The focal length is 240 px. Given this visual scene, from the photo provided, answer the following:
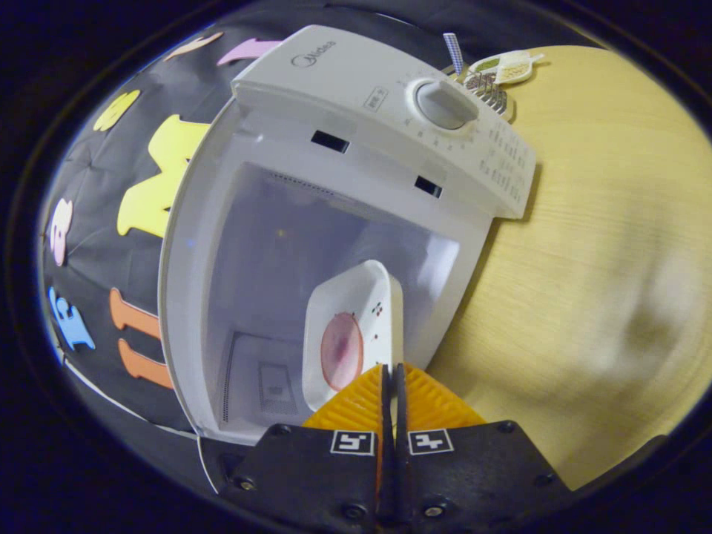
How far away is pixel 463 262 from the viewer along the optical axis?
0.706 feet

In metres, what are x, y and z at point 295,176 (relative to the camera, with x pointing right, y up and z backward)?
(-0.040, 0.066, -0.139)

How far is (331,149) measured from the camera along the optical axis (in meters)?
0.138

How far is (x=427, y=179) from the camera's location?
168mm

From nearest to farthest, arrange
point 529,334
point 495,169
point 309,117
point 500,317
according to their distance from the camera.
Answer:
point 309,117 < point 495,169 < point 529,334 < point 500,317

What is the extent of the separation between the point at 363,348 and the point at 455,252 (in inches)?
5.14

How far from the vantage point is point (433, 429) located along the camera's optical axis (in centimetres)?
6.9

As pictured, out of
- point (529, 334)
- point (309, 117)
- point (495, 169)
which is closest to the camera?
point (309, 117)

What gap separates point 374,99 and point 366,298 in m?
0.167

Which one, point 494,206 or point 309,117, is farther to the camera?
point 494,206

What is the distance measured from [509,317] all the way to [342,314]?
169mm

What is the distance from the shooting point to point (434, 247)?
0.758 ft

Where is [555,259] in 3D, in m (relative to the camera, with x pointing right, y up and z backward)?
(0.184, 0.010, -0.162)

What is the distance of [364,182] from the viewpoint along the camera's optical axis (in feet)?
0.511

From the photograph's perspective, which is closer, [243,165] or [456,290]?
[243,165]

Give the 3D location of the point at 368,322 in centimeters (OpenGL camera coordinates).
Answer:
(1.0, -4.9, -18.1)

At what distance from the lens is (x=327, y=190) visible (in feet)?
0.497

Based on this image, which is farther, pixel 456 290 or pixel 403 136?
pixel 456 290

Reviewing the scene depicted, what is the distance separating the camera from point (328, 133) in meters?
0.131

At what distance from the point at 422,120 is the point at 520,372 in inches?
10.08

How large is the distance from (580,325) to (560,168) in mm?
184

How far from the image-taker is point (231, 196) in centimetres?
13.0

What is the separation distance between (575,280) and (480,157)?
0.147 meters
